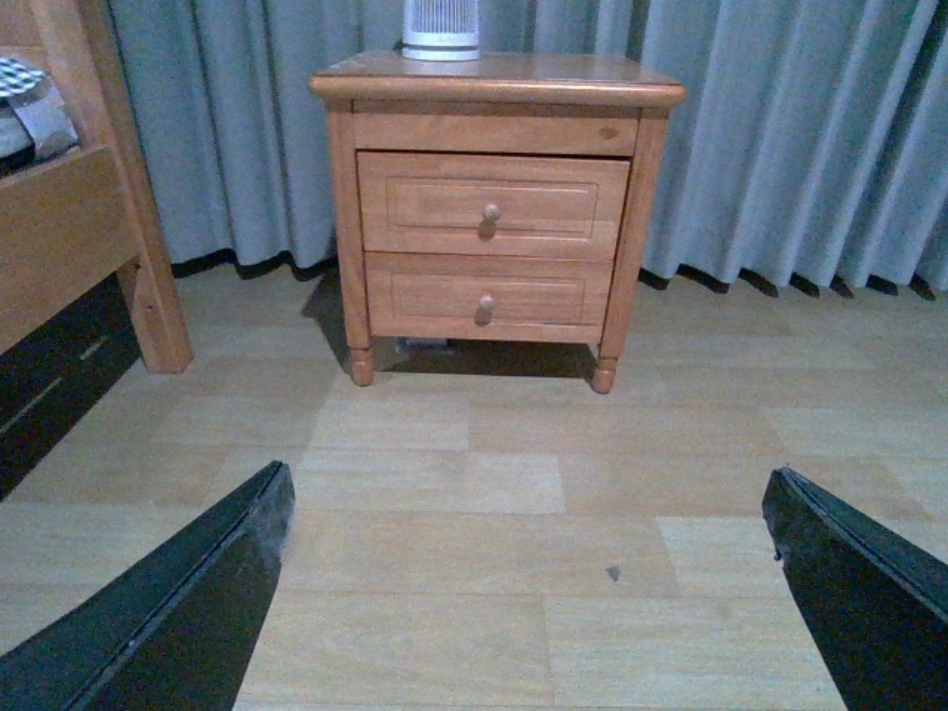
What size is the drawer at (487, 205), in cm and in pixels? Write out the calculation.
Actual size ~ 35.7 cm
Endpoints: (361, 201), (620, 210)
Size in pixels = sqrt((620 - 361)**2 + (210 - 201)**2) = 259 px
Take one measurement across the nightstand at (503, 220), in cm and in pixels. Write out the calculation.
Actual size ~ 42.8 cm
Endpoints: (336, 215), (646, 226)
Size in pixels = sqrt((646 - 336)**2 + (226 - 215)**2) = 310 px
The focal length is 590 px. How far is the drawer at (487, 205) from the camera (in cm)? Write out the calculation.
Depth = focal length * actual size / size in pixels = 590 * 35.7 / 259 = 81.3 cm
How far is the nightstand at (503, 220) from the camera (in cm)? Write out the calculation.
Depth = focal length * actual size / size in pixels = 590 * 42.8 / 310 = 81.5 cm
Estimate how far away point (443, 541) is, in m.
0.731
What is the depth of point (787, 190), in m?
1.172
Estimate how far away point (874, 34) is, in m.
1.021
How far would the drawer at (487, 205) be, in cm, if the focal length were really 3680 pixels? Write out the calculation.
Depth = focal length * actual size / size in pixels = 3680 * 35.7 / 259 = 507.2 cm
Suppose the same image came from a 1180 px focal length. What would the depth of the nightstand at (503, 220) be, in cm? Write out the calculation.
Depth = focal length * actual size / size in pixels = 1180 * 42.8 / 310 = 162.9 cm
